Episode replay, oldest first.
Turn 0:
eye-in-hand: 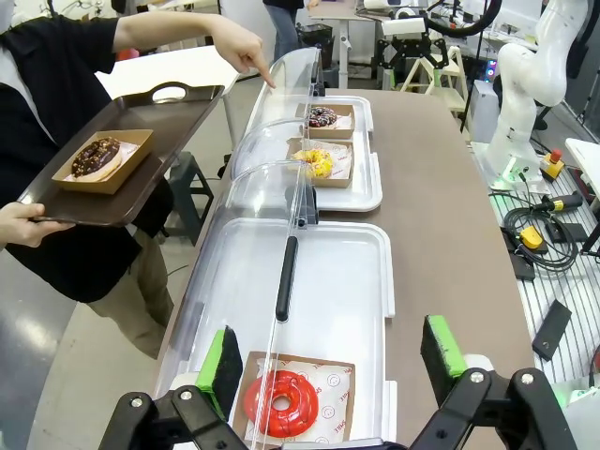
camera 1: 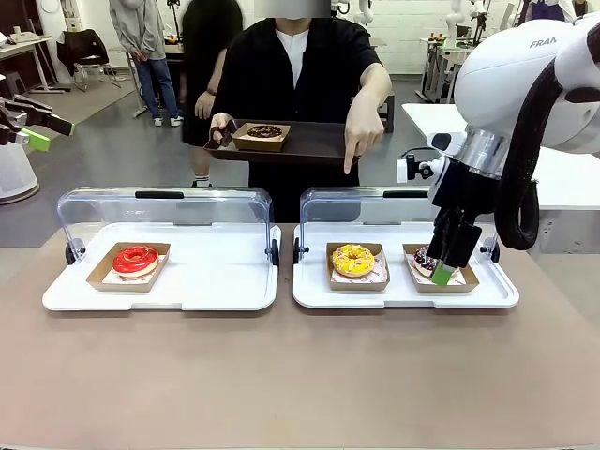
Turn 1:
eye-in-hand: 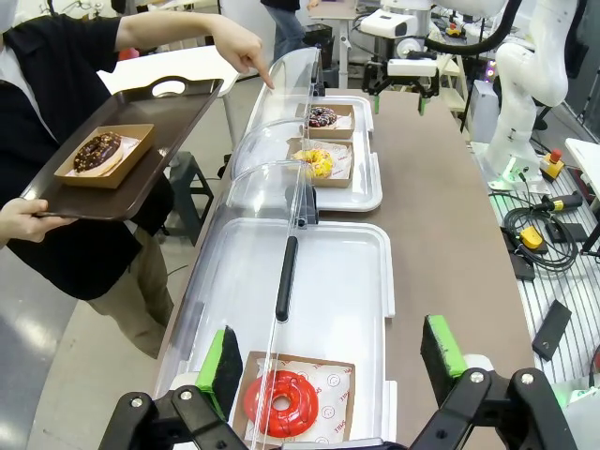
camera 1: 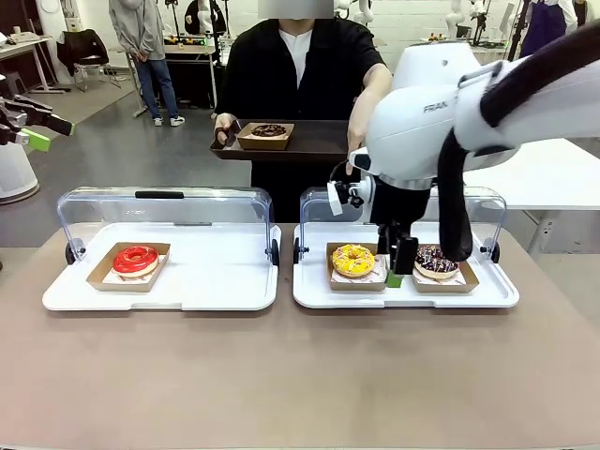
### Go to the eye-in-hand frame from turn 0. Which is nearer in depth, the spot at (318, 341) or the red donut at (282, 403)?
The red donut at (282, 403)

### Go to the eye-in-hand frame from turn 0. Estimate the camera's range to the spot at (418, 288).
53.1 centimetres

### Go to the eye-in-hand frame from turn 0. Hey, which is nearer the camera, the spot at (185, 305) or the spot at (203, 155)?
The spot at (185, 305)

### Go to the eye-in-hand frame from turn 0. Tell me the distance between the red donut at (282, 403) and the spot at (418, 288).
28.5 centimetres

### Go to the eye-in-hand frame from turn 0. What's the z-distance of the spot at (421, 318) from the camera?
49.4 centimetres

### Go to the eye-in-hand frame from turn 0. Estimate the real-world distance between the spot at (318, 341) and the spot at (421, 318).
16.4 centimetres

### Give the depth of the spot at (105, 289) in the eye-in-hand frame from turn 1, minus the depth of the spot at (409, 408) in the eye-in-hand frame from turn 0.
25.1 centimetres

